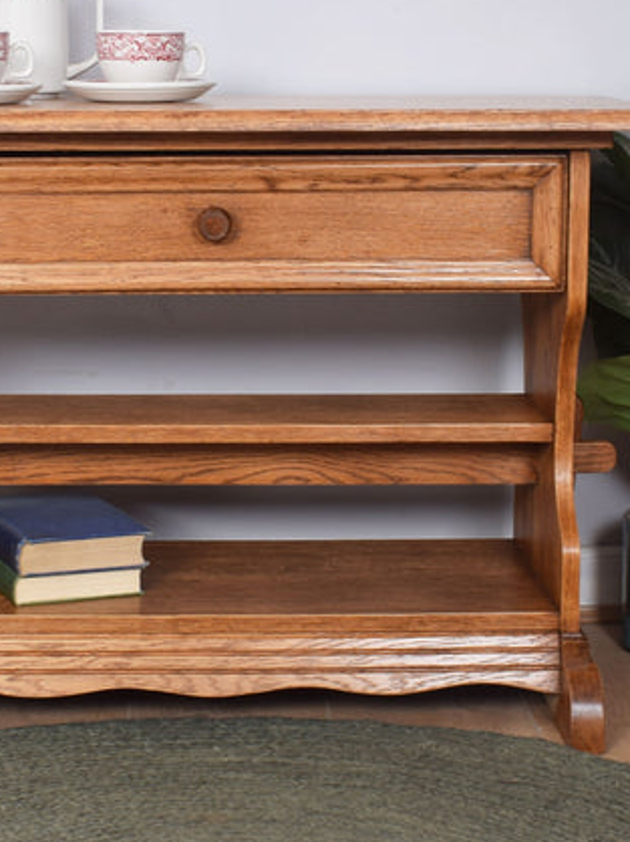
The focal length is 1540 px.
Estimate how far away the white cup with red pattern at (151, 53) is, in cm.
180.0
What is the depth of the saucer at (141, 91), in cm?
179.8
